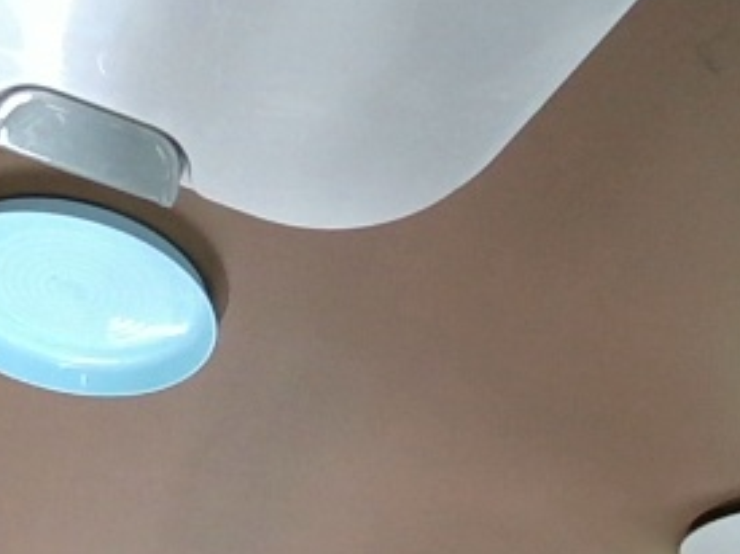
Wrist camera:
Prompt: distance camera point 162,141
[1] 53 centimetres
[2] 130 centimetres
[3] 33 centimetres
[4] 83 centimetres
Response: 3

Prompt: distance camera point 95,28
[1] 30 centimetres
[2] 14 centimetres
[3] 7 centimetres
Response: 1

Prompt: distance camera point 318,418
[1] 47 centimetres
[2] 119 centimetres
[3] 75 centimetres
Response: 3

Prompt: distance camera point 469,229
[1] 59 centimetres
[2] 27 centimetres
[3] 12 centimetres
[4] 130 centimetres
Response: 1

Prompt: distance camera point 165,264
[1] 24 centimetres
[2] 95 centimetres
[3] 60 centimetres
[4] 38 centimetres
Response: 3

